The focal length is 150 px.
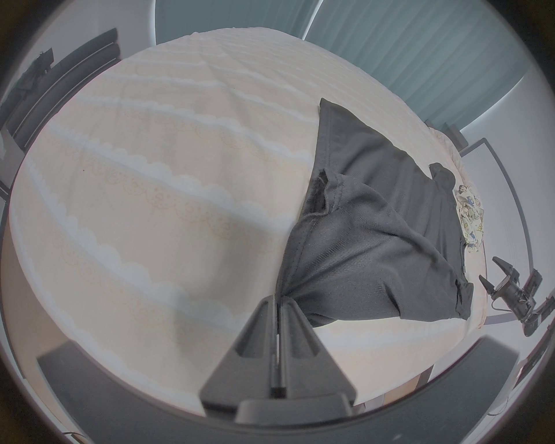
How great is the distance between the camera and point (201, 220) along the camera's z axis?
0.333 ft

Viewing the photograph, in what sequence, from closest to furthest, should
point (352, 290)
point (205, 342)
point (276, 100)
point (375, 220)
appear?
point (205, 342), point (352, 290), point (375, 220), point (276, 100)

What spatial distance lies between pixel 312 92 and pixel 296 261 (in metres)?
0.293

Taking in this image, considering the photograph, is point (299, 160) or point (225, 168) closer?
point (225, 168)

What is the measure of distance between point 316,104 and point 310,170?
0.152 meters

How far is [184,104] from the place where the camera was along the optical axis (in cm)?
13.1

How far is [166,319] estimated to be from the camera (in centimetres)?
7.3

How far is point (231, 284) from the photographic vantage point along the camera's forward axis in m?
0.094

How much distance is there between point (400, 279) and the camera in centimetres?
13.0

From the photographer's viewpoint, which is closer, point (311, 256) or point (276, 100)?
point (311, 256)

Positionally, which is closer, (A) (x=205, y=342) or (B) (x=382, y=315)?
(A) (x=205, y=342)

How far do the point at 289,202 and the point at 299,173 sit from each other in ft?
0.117

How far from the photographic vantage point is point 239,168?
0.124 m

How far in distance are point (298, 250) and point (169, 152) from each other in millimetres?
140

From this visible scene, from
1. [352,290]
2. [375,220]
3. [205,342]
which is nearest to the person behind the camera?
[205,342]

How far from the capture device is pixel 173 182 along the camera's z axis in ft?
0.338

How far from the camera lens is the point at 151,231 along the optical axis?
0.088 meters

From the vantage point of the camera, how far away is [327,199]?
0.118 meters

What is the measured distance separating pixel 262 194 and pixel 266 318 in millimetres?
89

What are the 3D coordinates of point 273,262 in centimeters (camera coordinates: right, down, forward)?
(-0.2, 2.9, 10.7)

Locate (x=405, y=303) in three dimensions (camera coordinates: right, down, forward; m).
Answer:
(0.144, 0.091, 0.122)

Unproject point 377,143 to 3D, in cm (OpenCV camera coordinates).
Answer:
(17.2, -13.5, 20.9)

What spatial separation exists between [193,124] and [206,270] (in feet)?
0.467
